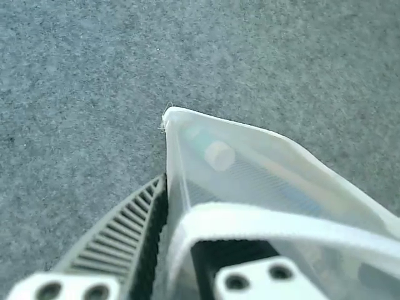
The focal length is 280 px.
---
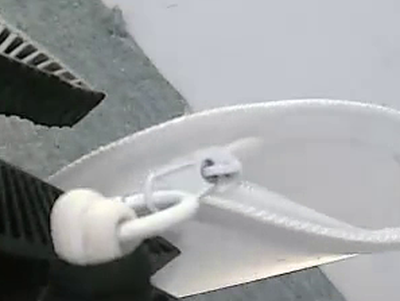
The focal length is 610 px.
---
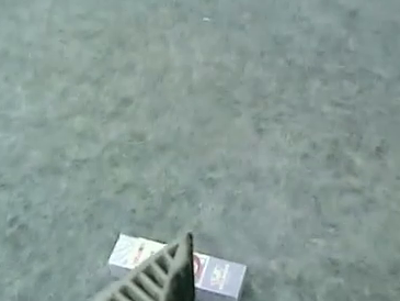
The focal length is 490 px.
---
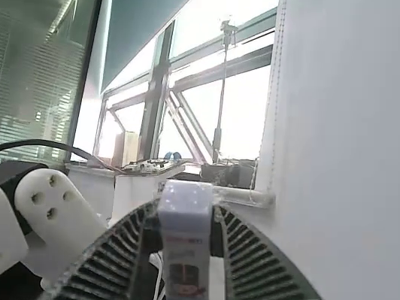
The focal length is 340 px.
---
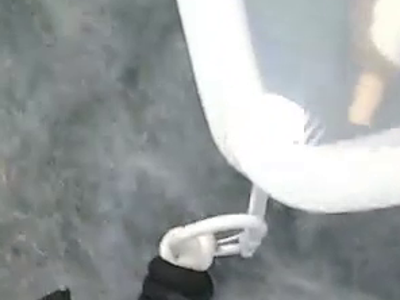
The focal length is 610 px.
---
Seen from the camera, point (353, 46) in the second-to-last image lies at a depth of 603 millimeters.
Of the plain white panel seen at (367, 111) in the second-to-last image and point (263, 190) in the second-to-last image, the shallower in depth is the plain white panel seen at (367, 111) in the second-to-last image.
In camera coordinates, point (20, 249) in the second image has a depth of 128 millimeters.
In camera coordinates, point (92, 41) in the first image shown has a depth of 278 millimeters.
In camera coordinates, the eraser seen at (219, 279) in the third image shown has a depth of 208 millimeters.
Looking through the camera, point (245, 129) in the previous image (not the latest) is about 1050 millimeters away.
